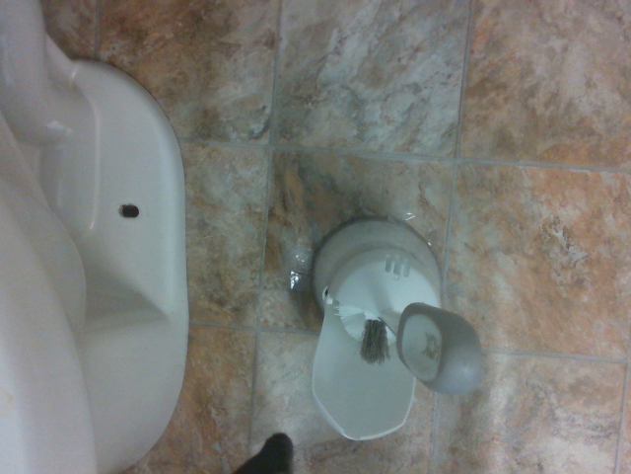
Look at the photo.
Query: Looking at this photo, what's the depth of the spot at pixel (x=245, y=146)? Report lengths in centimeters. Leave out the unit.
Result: 63.0
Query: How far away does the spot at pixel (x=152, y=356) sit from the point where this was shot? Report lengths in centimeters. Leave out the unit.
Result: 59.4
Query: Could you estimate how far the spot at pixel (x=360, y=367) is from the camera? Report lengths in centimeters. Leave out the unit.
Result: 53.2
